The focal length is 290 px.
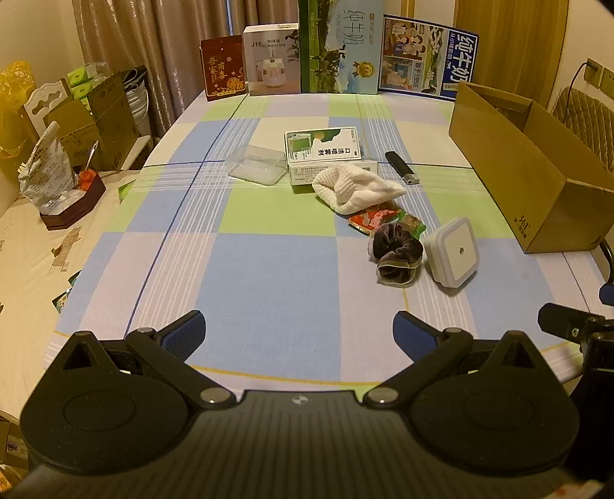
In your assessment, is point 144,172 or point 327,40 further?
point 327,40

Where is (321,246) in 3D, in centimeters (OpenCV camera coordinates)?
(2.5, 0.3, 34.0)

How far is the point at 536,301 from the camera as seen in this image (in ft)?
0.87

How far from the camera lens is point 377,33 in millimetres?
541

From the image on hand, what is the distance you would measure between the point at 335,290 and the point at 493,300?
0.623 ft

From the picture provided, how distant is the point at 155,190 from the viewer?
1.406 ft

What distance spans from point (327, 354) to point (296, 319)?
0.05m

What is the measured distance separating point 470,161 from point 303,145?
1.048 feet

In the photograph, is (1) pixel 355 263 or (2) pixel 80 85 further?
(2) pixel 80 85

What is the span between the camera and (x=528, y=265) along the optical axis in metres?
0.30

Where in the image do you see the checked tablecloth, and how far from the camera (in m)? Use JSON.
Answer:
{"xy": [268, 268], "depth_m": 0.318}

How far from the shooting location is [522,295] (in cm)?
27.3

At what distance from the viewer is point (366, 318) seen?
27.3 centimetres

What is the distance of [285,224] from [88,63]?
6.457 feet

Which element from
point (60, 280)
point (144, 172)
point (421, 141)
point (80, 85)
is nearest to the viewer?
point (144, 172)

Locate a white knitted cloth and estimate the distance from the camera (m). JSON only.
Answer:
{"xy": [357, 188], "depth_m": 0.346}

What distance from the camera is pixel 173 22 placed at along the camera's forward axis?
1116mm

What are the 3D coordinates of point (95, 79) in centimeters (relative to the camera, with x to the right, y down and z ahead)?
(-99.6, -80.2, 95.4)

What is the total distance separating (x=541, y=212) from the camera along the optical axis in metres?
0.27
